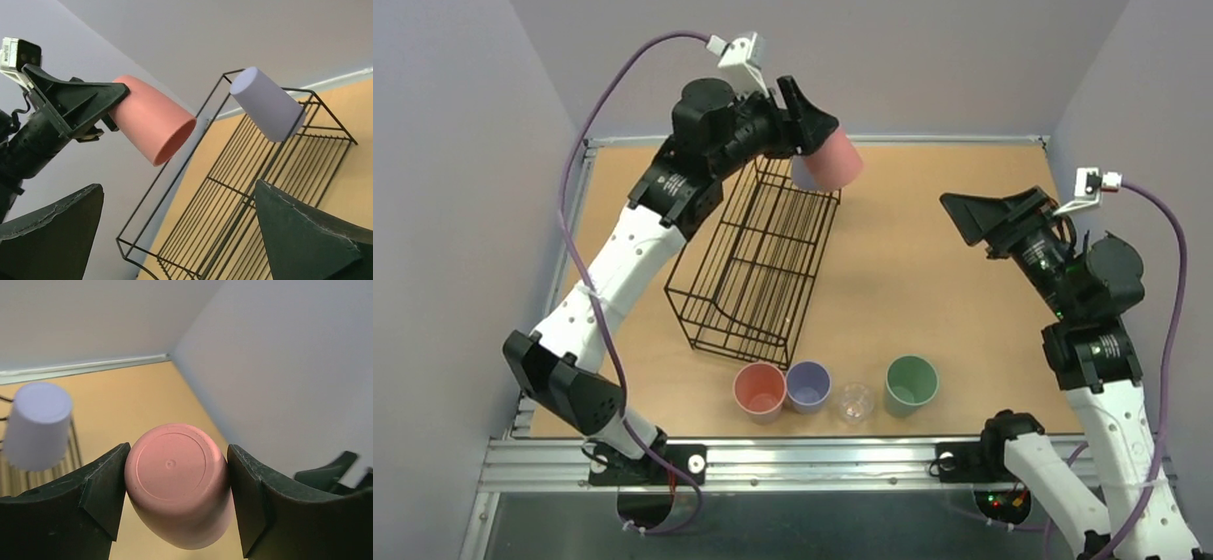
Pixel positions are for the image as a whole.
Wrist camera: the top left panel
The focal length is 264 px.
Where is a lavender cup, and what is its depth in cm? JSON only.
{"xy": [268, 104], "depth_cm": 43.7}
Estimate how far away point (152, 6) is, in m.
0.704
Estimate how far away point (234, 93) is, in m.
0.440
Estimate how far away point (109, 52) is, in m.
0.903
